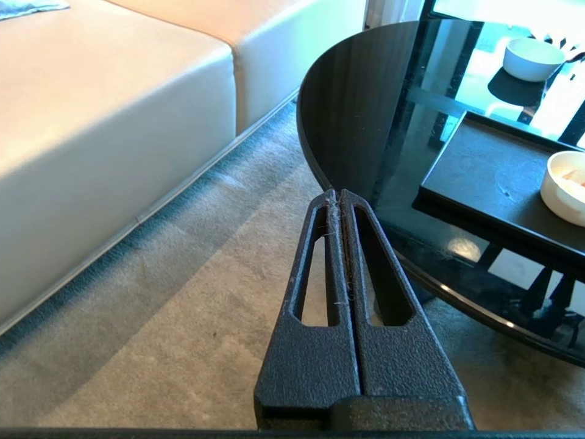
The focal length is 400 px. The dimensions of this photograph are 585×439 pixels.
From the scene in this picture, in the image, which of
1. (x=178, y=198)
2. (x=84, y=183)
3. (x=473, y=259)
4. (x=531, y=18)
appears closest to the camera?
(x=473, y=259)

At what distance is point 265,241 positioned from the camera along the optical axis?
1.064 metres

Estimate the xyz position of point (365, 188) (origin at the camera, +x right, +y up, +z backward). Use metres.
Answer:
(0.103, 0.043, -0.555)

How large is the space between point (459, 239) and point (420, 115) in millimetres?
288

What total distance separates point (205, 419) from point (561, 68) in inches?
41.33

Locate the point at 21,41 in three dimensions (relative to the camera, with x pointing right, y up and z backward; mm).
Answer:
(-549, 360, -828)

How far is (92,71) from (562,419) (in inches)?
44.78

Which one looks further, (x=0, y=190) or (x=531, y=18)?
(x=531, y=18)

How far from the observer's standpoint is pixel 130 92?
0.740 metres

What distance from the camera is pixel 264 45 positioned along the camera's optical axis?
41.57 inches

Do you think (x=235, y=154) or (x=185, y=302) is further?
(x=235, y=154)

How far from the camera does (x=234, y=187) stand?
1207 millimetres

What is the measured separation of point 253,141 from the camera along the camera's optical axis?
1.369 m

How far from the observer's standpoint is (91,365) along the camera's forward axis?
811 millimetres

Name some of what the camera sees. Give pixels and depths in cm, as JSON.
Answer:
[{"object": "table", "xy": [359, 104], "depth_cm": 70.9}]

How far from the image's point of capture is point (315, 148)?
0.611 m

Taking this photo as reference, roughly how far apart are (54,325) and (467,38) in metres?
1.154

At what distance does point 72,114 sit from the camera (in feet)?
2.203
